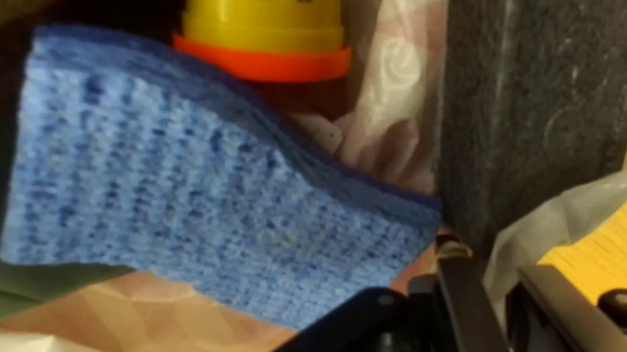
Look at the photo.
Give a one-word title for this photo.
Clutter
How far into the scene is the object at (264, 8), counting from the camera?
about 0.120 meters
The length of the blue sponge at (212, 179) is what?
about 0.105 meters
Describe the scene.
A blue, textured sponge-like item lies among crumpled, pale wrapping material. A yellow object with an orange rim is at the top, and a dark grey surface is on the right. Black gripper parts reach in from the bottom.
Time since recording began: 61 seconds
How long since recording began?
It has been 61 seconds since recording began.
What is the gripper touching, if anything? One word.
Unclear
